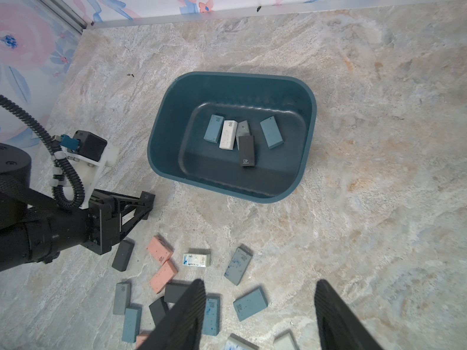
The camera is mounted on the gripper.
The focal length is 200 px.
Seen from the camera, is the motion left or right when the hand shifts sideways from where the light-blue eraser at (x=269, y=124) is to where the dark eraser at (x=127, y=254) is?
Left.
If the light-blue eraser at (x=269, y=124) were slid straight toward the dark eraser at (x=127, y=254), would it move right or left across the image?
Left.
